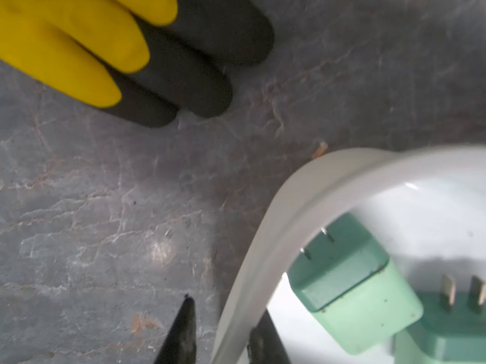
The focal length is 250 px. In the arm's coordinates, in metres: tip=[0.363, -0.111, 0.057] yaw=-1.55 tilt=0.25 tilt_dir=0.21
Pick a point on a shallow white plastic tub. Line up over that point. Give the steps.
Shallow white plastic tub: at (466, 211)
Spot straight below the gripper: (217, 322)
Offset right in the image ≈ 0.114 m
Offset up in the image ≈ 0.029 m
Image right, in the arm's axes = (cos(yaw), sin(yaw)) = (cos(-1.55), sin(-1.55)) = (0.021, -1.000)
Image up, in the arm's axes = (-sin(yaw), cos(yaw)) = (1.000, 0.021)
Move = offset right * image right + offset up * image up = 0.114 * (0.021, -1.000) + 0.029 * (1.000, 0.021) = (0.031, -0.113) m
Goal = tip + move = (0.363, -0.111) + (0.031, -0.113) = (0.394, -0.224) m
Length of the move = sqrt(0.031^2 + (-0.113)^2) = 0.117 m
Lined up before moving (within 0.02 m)? 0.117 >= 0.02, so no
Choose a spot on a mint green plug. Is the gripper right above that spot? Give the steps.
Mint green plug: at (347, 282)
Spot straight below the gripper: (217, 322)
Offset right in the image ≈ 0.051 m
Offset up in the image ≈ 0.009 m
Image right, in the arm's axes = (cos(yaw), sin(yaw)) = (cos(-1.55), sin(-1.55)) = (0.021, -1.000)
Image up, in the arm's axes = (-sin(yaw), cos(yaw)) = (1.000, 0.021)
Move = offset right * image right + offset up * image up = 0.051 * (0.021, -1.000) + 0.009 * (1.000, 0.021) = (0.010, -0.051) m
Goal = tip + move = (0.363, -0.111) + (0.010, -0.051) = (0.373, -0.162) m
Length of the move = sqrt(0.010^2 + (-0.051)^2) = 0.052 m
Lined up (within 0.02 m)? 0.052 >= 0.02, so no
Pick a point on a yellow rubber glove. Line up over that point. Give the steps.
Yellow rubber glove: at (27, 6)
Spot straight below the gripper: (217, 322)
Offset right in the image ≈ -0.070 m
Offset up in the image ≈ 0.107 m
Image right, in the arm's axes = (cos(yaw), sin(yaw)) = (cos(-1.55), sin(-1.55)) = (0.021, -1.000)
Image up, in the arm's axes = (-sin(yaw), cos(yaw)) = (1.000, 0.021)
Move = offset right * image right + offset up * image up = -0.070 * (0.021, -1.000) + 0.107 * (1.000, 0.021) = (0.106, 0.072) m
Goal = tip + move = (0.363, -0.111) + (0.106, 0.072) = (0.469, -0.039) m
Length of the move = sqrt(0.106^2 + 0.072^2) = 0.128 m
Lined up before moving (within 0.02 m)? 0.128 >= 0.02, so no
